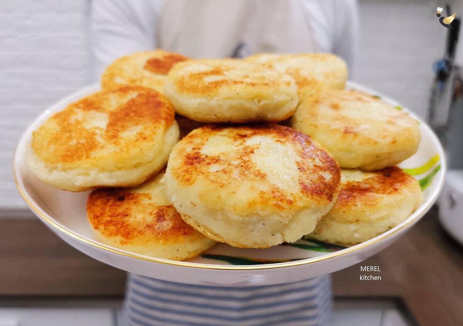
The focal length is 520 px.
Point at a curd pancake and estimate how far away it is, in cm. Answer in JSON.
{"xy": [250, 184], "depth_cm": 26.5}
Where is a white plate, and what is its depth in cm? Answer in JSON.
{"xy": [224, 256], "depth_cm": 27.1}
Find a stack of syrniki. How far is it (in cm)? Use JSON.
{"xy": [231, 155], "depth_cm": 28.6}
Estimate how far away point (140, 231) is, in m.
0.283
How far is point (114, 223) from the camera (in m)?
0.286
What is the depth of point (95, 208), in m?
0.297
